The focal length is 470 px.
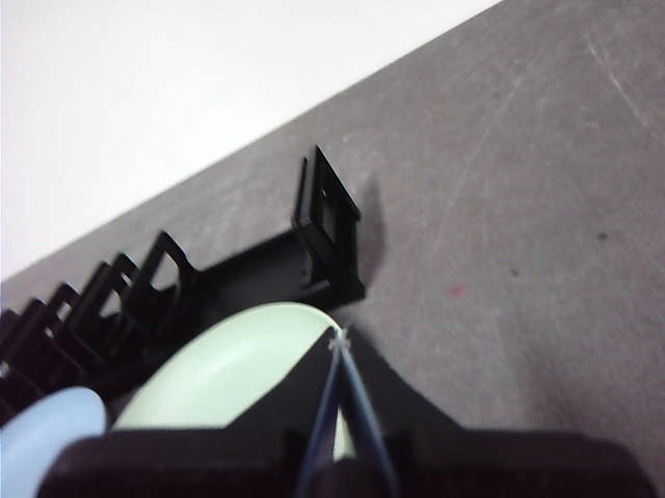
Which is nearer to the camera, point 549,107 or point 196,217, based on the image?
point 549,107

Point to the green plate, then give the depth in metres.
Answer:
(223, 375), 0.335 metres

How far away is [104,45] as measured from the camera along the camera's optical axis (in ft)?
2.353

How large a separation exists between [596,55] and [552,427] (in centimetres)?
36.4

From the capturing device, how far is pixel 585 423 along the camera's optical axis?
0.676 ft

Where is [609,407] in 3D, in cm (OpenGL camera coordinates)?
(11.8, -7.0, -20.6)

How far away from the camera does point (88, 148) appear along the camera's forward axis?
0.810 metres

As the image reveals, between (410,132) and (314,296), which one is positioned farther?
(410,132)

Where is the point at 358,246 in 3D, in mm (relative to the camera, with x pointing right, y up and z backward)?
(16, 1, -398)

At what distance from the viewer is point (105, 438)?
0.182ft

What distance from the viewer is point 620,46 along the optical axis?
1.377ft

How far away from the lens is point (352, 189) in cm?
48.3

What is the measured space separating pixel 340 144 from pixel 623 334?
16.75 inches

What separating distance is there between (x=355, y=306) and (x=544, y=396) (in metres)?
0.150

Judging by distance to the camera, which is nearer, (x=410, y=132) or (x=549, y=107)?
(x=549, y=107)

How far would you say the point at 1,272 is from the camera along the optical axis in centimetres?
95.7

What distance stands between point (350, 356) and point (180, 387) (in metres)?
0.267

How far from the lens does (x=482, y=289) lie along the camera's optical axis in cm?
29.2
